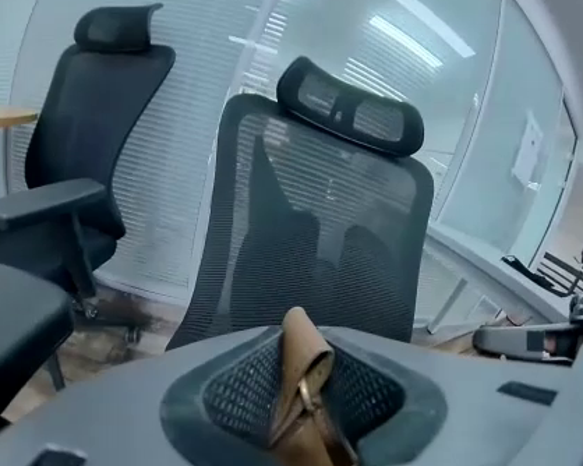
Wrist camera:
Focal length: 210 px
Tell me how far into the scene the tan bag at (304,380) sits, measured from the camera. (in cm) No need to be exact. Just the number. 9
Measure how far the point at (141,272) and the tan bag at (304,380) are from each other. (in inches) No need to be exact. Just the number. 40
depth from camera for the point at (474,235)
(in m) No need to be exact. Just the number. 1.08
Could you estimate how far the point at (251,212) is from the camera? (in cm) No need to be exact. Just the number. 35
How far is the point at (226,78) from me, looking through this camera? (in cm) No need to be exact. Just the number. 59
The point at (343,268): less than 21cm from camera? No.
